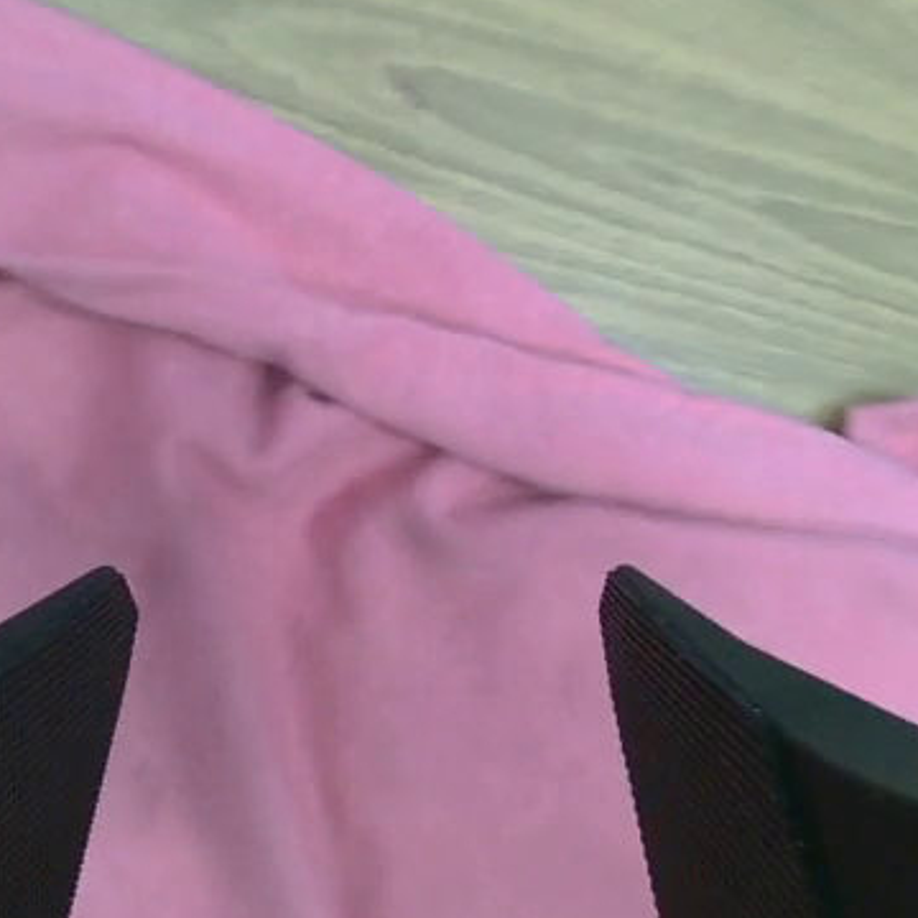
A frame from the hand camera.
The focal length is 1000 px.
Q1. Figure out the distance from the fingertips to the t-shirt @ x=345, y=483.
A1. 10.5 cm

